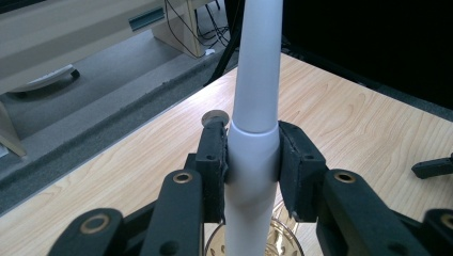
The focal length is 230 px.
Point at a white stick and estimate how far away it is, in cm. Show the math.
Location: (253, 141)
Edges: (230, 126), (276, 128)
Size in pixels = sqrt((276 - 230)^2 + (128 - 126)^2) = 46 px
Real size: about 1.8 cm
Distance = focal length * real size / size in pixels = 230 * 1.8 / 46 = 9.0 cm
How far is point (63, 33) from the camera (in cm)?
103.8
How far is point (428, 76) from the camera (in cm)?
94.9
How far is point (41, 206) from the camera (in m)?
0.324
